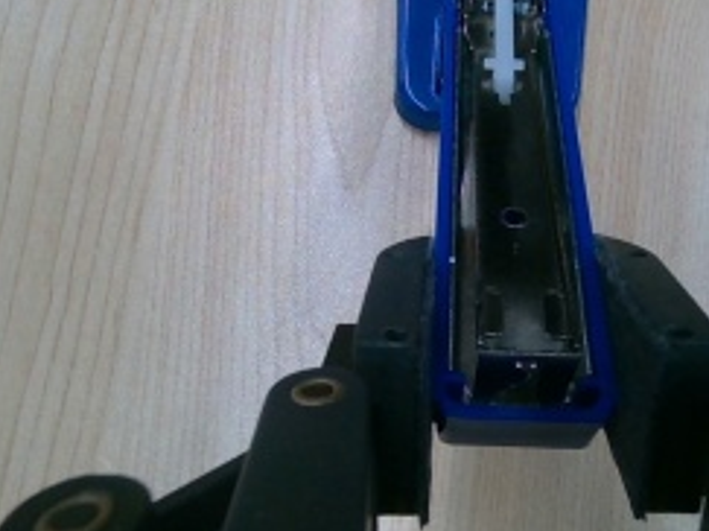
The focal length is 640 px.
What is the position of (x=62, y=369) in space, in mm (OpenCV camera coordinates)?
(-73, 26, 174)

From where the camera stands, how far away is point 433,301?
8.8 centimetres

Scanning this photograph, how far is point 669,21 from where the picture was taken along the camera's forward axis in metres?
0.17

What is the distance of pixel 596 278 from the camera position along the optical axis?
0.09 metres

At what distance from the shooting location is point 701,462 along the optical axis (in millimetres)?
71

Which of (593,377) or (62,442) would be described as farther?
(62,442)

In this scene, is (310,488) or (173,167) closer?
(310,488)

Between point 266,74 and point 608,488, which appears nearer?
point 608,488

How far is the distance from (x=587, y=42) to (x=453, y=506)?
0.13 m

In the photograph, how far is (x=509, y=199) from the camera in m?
0.10

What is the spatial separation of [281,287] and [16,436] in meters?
0.07

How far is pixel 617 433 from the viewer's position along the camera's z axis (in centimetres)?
8.0

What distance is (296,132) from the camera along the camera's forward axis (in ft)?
0.58

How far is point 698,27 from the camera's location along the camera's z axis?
16.7 centimetres

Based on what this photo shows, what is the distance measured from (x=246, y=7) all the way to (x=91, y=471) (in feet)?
0.43

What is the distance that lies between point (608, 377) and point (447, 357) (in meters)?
0.02

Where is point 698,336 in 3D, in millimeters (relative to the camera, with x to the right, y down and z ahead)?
(40, 8, 69)

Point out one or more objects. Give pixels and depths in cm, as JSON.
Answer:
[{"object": "stapler", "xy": [523, 266], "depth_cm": 8.8}]
